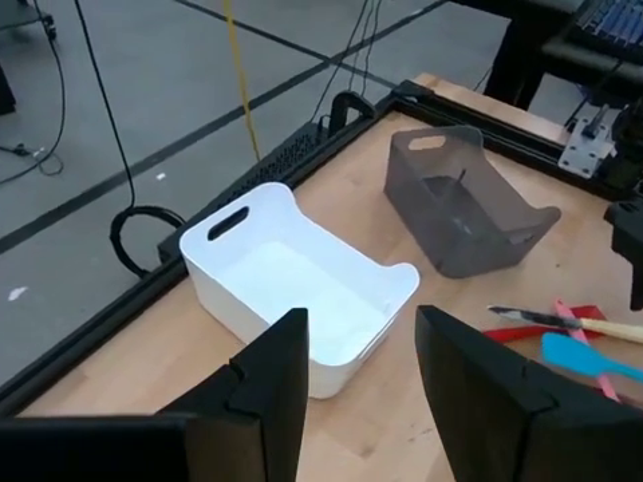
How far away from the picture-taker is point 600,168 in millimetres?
653

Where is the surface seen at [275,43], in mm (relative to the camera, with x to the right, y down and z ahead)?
(-326, -1391, 3057)

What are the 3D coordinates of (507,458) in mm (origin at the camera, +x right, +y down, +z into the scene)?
(27, 32, 63)

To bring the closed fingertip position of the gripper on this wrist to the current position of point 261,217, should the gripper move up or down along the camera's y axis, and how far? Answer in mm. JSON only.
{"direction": "up", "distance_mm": 46}

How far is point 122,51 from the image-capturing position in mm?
2694

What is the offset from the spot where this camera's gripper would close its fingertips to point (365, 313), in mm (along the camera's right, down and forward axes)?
(36, 56, 344)

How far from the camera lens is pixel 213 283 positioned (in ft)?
1.221

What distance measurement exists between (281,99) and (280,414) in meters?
2.609

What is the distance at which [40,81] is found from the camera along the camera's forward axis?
7.669 feet

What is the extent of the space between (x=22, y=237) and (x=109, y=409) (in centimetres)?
155.0

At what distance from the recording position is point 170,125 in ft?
7.209

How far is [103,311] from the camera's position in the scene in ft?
1.324

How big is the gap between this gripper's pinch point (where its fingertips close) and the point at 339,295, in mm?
359

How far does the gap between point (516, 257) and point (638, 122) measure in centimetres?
26.9

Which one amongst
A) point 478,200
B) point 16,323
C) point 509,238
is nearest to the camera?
point 509,238

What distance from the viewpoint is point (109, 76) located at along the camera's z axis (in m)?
2.471

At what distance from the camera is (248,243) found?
18.93 inches

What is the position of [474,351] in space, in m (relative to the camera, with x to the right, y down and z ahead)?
(0.027, 0.020, 0.077)

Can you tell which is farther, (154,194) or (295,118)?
(295,118)

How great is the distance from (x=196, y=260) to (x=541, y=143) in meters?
0.593

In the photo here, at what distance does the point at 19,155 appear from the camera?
6.219 ft

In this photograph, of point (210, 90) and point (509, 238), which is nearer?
point (509, 238)

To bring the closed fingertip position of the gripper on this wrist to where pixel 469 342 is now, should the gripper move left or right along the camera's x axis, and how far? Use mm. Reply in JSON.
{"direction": "right", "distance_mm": 19}

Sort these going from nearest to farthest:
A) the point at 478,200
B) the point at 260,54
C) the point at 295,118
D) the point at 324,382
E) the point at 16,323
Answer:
the point at 324,382 → the point at 478,200 → the point at 16,323 → the point at 295,118 → the point at 260,54

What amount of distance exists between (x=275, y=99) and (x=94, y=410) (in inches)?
93.87

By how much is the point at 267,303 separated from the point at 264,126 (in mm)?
2005

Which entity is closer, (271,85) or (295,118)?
(295,118)
